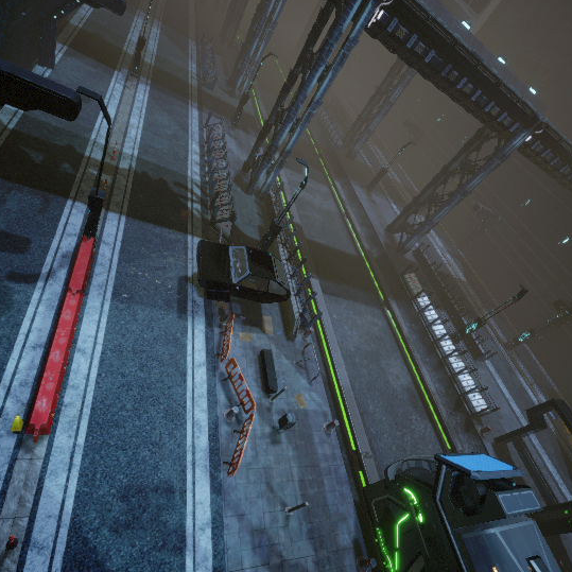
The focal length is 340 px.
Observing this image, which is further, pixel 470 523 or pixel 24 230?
pixel 24 230

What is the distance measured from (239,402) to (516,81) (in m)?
41.5

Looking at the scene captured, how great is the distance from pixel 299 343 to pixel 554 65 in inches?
2306

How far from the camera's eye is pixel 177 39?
34035 mm

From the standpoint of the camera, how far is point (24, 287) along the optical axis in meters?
10.7

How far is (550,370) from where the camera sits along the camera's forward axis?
28.8 metres

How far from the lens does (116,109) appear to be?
20320mm

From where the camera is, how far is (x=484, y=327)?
28.1 metres

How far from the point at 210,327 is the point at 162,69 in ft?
80.2

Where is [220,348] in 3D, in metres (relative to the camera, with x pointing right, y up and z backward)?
(-2.59, -2.48, -13.15)

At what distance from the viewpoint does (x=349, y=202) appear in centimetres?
3229

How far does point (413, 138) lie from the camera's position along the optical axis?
1854 inches

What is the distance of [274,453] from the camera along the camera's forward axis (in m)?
11.5

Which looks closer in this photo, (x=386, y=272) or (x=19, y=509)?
(x=19, y=509)

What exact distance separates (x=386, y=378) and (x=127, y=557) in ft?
48.5

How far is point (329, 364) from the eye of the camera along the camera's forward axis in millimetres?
17069

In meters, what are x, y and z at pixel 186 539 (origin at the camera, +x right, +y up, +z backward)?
(-2.64, -6.73, -8.64)

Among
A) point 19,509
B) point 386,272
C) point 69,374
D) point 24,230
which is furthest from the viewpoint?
point 386,272

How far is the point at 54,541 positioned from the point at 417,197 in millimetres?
29014

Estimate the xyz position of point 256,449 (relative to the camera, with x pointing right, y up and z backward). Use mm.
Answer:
(-1012, -5556, -11252)

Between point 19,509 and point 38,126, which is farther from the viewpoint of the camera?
point 38,126

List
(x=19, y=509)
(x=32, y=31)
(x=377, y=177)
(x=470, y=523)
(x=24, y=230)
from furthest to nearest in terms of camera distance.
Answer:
(x=377, y=177), (x=32, y=31), (x=24, y=230), (x=470, y=523), (x=19, y=509)

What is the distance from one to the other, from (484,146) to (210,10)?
1643 inches
